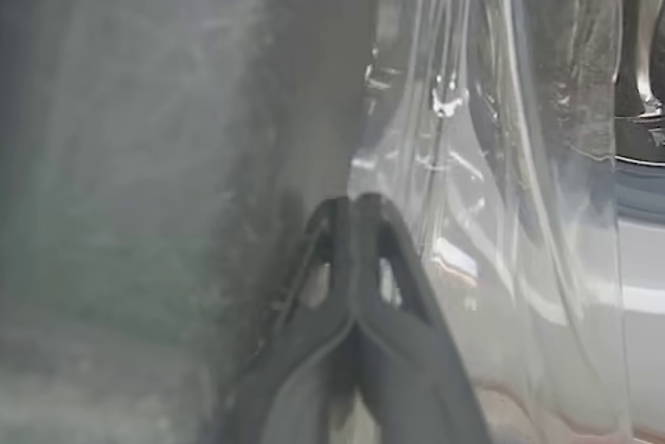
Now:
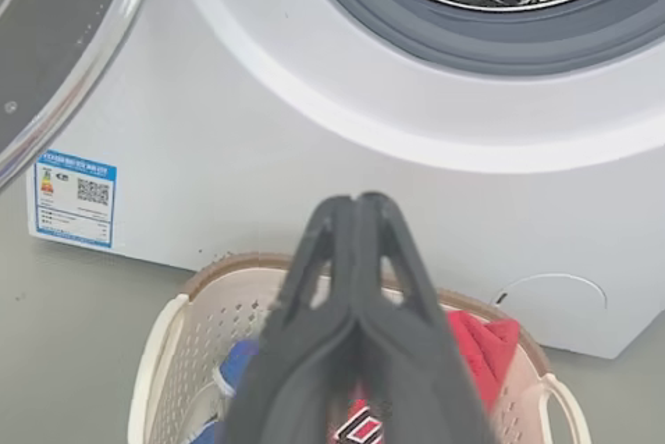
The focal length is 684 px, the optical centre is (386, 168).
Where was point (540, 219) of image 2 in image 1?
out of view
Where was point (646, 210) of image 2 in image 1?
out of view
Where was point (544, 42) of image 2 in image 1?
out of view
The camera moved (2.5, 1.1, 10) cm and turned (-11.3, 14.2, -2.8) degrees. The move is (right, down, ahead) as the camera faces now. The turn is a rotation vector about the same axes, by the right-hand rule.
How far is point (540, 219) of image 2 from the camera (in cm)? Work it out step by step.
Same point in image 1: out of view, so can't triangulate
Depth by eye ≈ 59.7 cm
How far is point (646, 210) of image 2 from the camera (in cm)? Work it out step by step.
Same point in image 1: out of view, so can't triangulate
Depth by eye ≈ 58.6 cm
